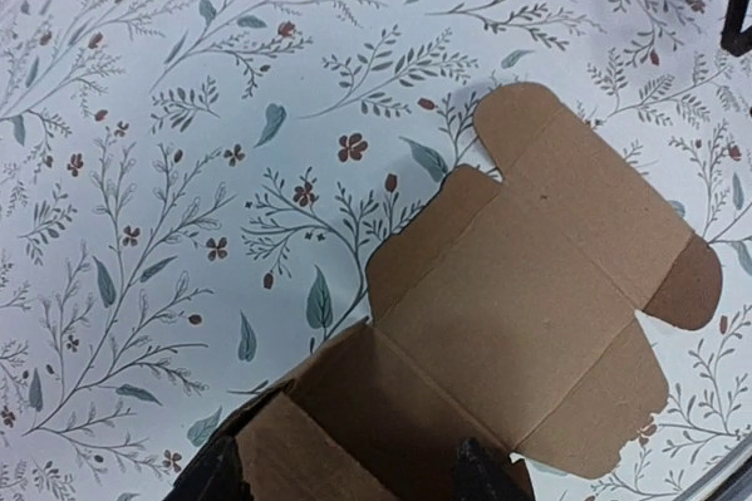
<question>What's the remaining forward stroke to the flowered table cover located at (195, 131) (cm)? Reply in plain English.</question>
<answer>Measured along the approach axis, the fingertips are short of the flowered table cover located at (195, 131) by 18.9 cm.</answer>
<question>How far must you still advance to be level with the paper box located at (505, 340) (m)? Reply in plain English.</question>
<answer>The approach depth from the fingertips to the paper box located at (505, 340) is about 0.100 m.</answer>
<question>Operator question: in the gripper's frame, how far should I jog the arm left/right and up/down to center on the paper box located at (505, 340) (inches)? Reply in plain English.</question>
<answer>To line the gripper up with the paper box located at (505, 340) in its own frame, it should move 3.1 in to the right and 1.7 in down.</answer>
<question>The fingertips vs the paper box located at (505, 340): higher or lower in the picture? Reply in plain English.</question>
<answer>The fingertips are lower in the picture.</answer>
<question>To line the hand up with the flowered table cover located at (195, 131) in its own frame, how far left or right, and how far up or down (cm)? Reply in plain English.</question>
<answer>The alignment correction needed for the flowered table cover located at (195, 131) in the gripper's frame is 9.4 cm to the left and 4.5 cm up.</answer>
